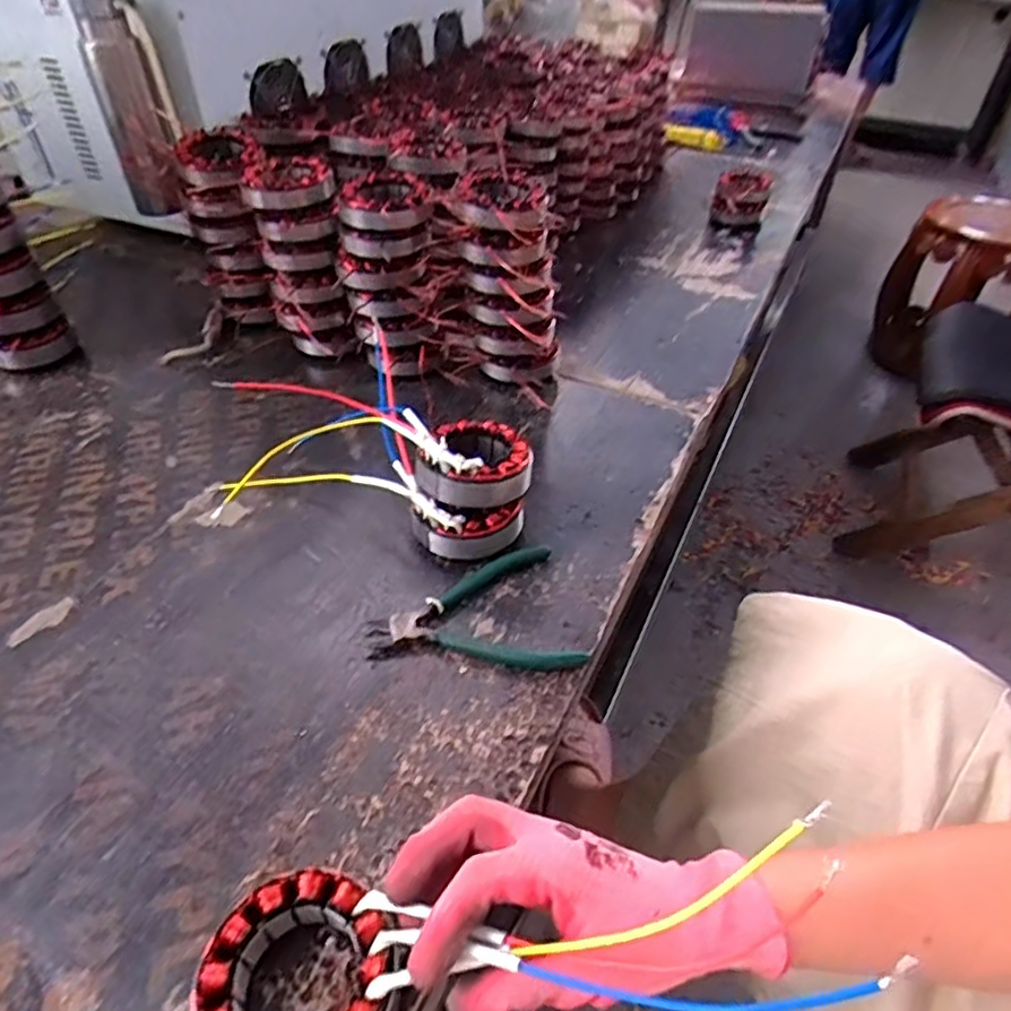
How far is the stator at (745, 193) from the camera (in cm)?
107.2
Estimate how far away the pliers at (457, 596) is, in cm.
48.4
